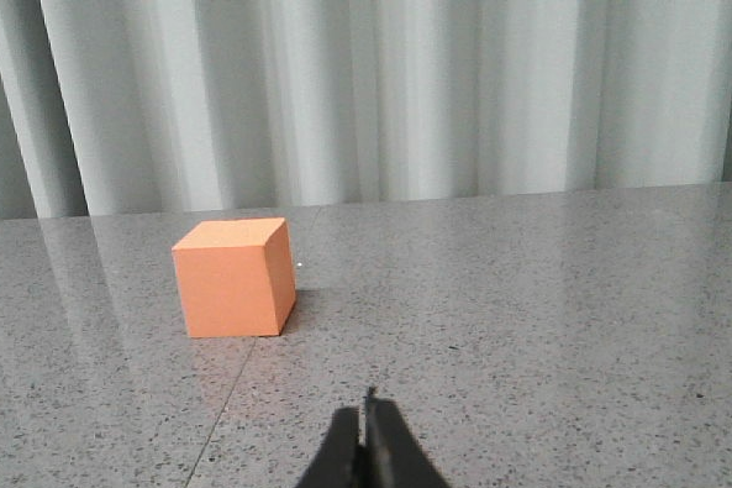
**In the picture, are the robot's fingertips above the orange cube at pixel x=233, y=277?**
no

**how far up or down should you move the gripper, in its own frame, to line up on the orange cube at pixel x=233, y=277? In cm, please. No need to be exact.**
6 cm down

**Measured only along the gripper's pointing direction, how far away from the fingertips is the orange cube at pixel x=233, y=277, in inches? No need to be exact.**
10 in

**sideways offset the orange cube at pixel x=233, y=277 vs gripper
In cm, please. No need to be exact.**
8 cm to the left

